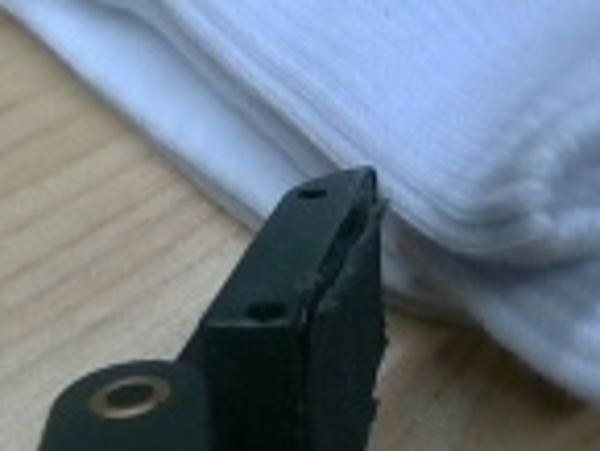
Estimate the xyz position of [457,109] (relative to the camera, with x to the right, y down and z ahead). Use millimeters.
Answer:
(18, -13, 100)

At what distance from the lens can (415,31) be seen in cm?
11.6

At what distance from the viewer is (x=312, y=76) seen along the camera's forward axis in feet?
0.363

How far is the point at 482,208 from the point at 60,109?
3.16 inches

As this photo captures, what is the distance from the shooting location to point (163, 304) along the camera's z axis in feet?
0.413

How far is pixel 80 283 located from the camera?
0.129 meters

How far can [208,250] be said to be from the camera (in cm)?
12.9

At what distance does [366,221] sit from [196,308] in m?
0.043

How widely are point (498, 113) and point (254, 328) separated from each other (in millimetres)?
43

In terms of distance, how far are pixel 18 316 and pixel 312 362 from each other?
0.069 m

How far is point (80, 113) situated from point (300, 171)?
4.3 centimetres

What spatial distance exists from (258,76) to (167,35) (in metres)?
0.025

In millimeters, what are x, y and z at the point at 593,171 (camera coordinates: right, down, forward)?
(29, -5, 85)

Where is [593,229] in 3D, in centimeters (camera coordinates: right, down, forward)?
(2.8, 0.0, 8.3)

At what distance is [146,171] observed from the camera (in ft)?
0.449

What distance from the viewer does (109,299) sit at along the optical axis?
127 millimetres

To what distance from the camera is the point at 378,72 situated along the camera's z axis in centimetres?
11.0

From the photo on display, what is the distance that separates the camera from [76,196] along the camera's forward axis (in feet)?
0.446
